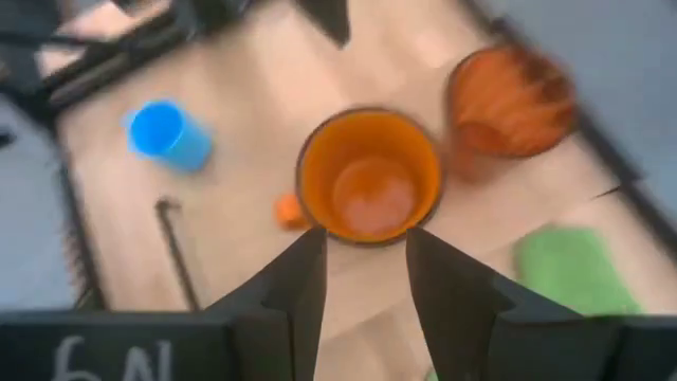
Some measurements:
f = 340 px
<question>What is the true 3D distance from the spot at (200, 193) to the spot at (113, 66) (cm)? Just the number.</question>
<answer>31.2</answer>
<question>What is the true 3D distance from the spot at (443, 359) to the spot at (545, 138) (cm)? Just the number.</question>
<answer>20.3</answer>
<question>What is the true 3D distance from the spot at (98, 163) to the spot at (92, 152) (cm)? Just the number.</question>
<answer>2.7</answer>
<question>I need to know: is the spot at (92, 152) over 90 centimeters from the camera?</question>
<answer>No</answer>
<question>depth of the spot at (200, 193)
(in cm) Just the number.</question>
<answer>54.9</answer>
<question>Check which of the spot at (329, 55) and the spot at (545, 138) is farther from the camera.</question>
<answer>spot at (329, 55)</answer>
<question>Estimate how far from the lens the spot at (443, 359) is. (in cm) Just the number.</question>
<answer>8.0</answer>
